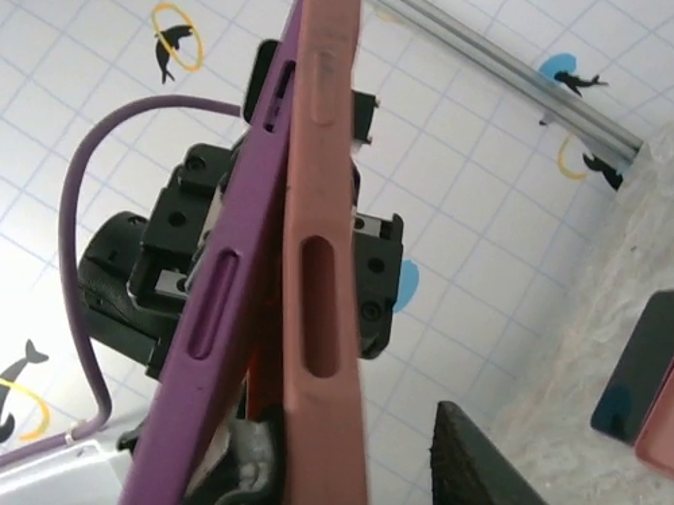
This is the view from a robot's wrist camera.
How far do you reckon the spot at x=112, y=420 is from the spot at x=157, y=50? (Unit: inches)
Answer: 23.7 in
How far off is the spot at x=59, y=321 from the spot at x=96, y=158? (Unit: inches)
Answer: 9.1 in
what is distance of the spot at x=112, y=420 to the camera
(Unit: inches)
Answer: 13.4 in
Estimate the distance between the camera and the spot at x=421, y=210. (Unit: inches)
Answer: 30.6 in
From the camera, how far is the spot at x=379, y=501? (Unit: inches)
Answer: 28.5 in
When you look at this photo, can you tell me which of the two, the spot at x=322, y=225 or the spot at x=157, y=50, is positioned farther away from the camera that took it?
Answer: the spot at x=157, y=50
